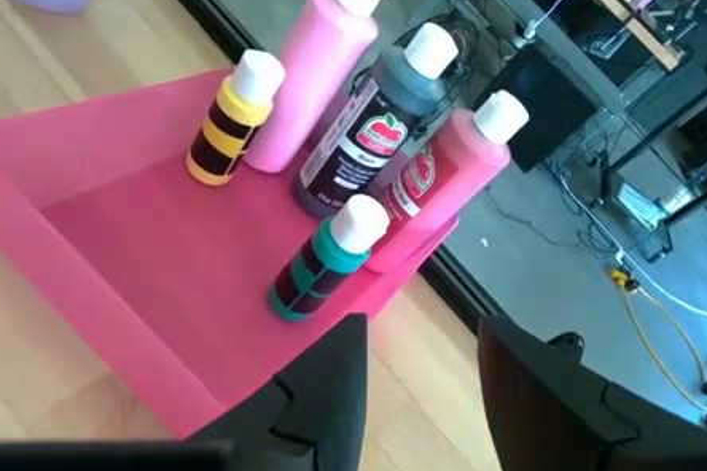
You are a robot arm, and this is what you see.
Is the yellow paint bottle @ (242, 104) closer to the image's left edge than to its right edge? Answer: Yes.
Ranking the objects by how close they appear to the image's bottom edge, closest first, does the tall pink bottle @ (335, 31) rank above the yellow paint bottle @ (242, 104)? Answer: No.
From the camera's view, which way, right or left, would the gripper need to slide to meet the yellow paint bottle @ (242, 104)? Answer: Left.
